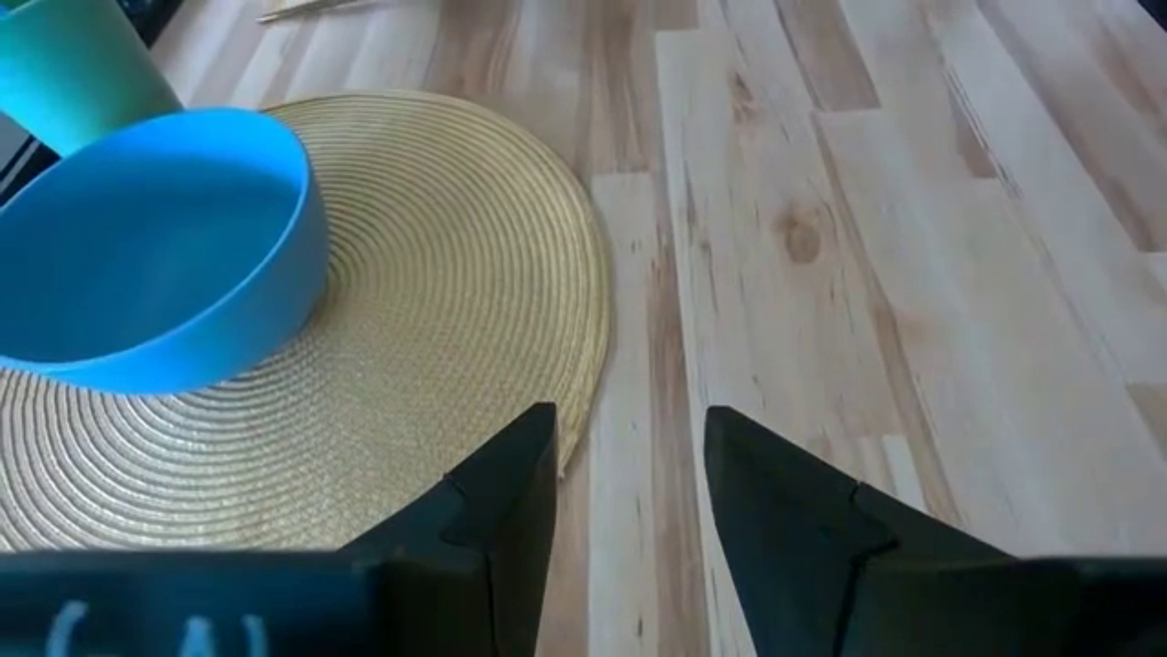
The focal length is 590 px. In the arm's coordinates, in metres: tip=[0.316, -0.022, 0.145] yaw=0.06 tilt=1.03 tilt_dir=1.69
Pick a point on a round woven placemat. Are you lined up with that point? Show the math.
Round woven placemat: pixel (274, 458)
Where the gripper would land, going straight down: (651, 619)
Offset right in the picture ≈ -0.162 m
Offset up in the picture ≈ 0.066 m
Picture right, in the arm's axes = (cos(yaw), sin(yaw)) = (cos(0.06), sin(0.06)) = (0.998, 0.060)
Picture up, in the arm's axes = (-sin(yaw), cos(yaw)) = (-0.060, 0.998)
Move = offset right × picture right + offset up × picture up = -0.162 × (0.998, 0.060) + 0.066 × (-0.060, 0.998) = (-0.166, 0.056) m
Goal = tip + move = (0.316, -0.022) + (-0.166, 0.056) = (0.150, 0.034) m
Length of the move = √((-0.166)² + 0.056²) = 0.175 m
Lined up (within 0.02 m)? 0.175 ≥ 0.02, so no
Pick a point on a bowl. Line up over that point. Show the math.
Bowl: pixel (165, 234)
Where the gripper would land, going straight down: (651, 619)
Offset right in the picture ≈ -0.246 m
Offset up in the picture ≈ 0.182 m
Picture right, in the arm's axes = (cos(yaw), sin(yaw)) = (cos(0.06), sin(0.06)) = (0.998, 0.060)
Picture up, in the arm's axes = (-sin(yaw), cos(yaw)) = (-0.060, 0.998)
Move = offset right × picture right + offset up × picture up = -0.246 × (0.998, 0.060) + 0.182 × (-0.060, 0.998) = (-0.256, 0.167) m
Goal = tip + move = (0.316, -0.022) + (-0.256, 0.167) = (0.060, 0.145) m
Length of the move = √((-0.256)² + 0.167²) = 0.306 m
Lined up before moving (within 0.02 m)? 0.306 ≥ 0.02, so no
